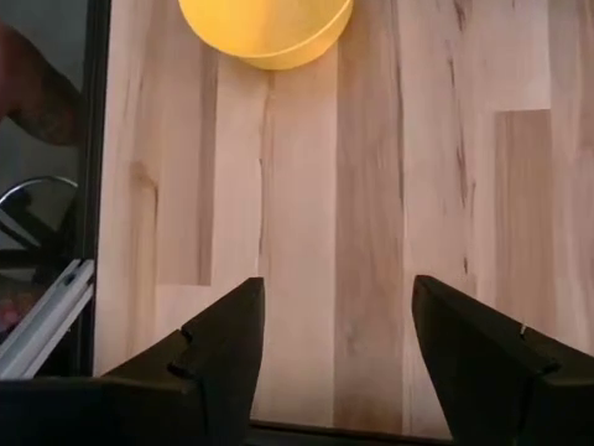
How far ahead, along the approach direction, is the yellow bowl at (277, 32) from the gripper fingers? 21.6cm
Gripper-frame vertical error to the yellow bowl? up: 8.3cm
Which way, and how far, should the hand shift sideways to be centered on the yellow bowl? left: 3.0cm
